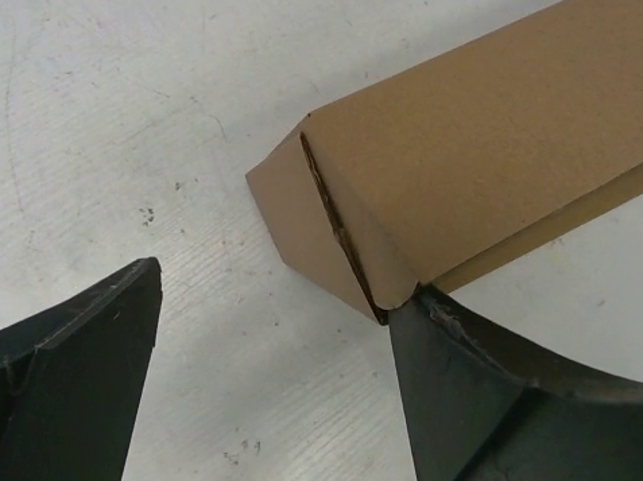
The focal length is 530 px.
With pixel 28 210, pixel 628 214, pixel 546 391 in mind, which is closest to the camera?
pixel 546 391

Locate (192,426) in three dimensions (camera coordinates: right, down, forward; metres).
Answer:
(-0.076, 0.109, 0.311)

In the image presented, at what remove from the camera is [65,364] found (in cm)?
8.8

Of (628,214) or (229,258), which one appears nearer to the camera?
(229,258)

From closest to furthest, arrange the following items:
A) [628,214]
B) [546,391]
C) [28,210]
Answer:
[546,391] < [28,210] < [628,214]

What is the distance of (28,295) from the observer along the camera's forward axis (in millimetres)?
305

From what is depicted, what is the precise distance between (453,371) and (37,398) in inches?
2.65

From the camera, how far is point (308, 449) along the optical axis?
31.9cm

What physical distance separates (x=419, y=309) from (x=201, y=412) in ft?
0.764

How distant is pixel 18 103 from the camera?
31.6cm

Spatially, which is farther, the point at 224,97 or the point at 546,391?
the point at 224,97

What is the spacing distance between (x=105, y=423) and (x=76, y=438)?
15 millimetres

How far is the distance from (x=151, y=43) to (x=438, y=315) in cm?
30.0

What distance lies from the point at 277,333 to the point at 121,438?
0.206 m

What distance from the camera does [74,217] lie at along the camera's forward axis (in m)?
0.314

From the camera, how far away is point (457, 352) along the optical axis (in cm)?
9.1

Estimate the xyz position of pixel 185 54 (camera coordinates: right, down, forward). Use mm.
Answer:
(-89, -122, 336)

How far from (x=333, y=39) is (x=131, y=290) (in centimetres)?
27.9

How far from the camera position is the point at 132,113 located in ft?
1.072

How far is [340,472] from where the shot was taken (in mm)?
321

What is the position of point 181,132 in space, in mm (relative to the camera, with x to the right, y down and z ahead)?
(-89, -69, 330)

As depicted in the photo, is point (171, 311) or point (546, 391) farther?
point (171, 311)

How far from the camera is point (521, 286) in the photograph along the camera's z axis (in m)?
0.351
